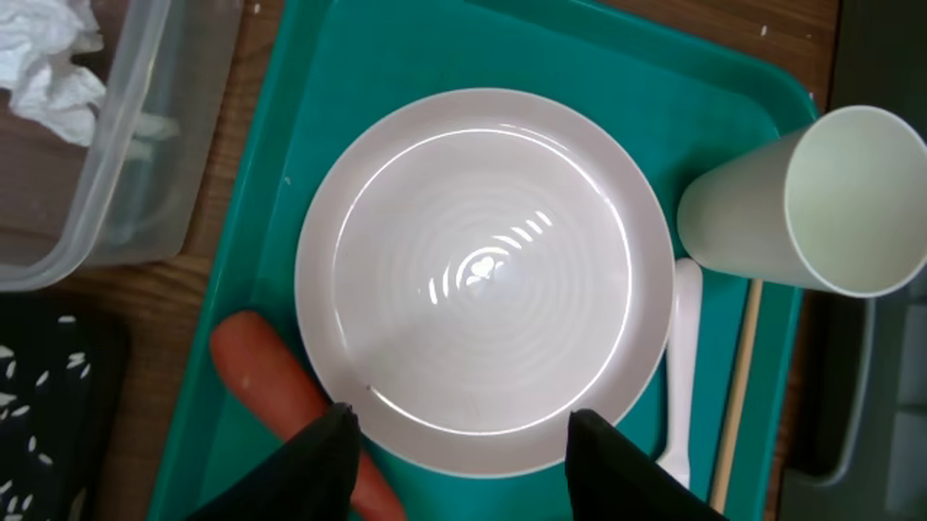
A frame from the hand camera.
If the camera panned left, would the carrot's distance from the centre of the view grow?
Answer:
No.
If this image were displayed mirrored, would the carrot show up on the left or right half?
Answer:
Right.
